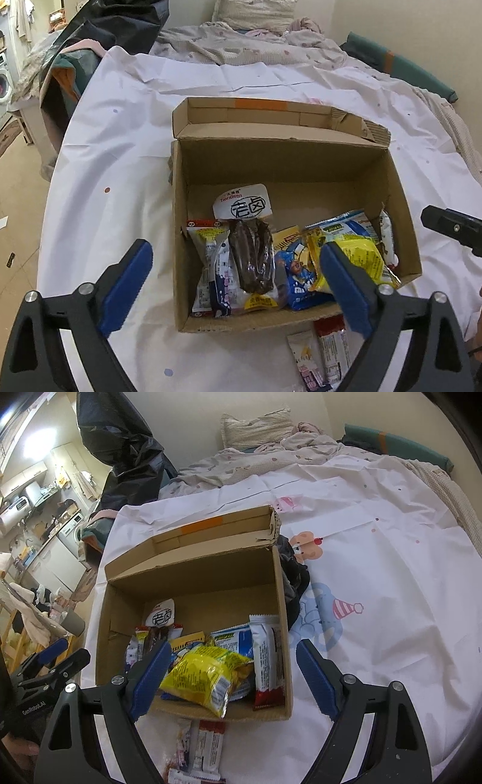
If I'm looking through this camera, how far away is the blue pack located at 296,275? Round it. 9 in
the open cardboard box located at 291,153 further from lens than the yellow bag located at 367,257 yes
If I'm looking through this camera, how far away is the pillow located at 255,9? Round it. 42 in
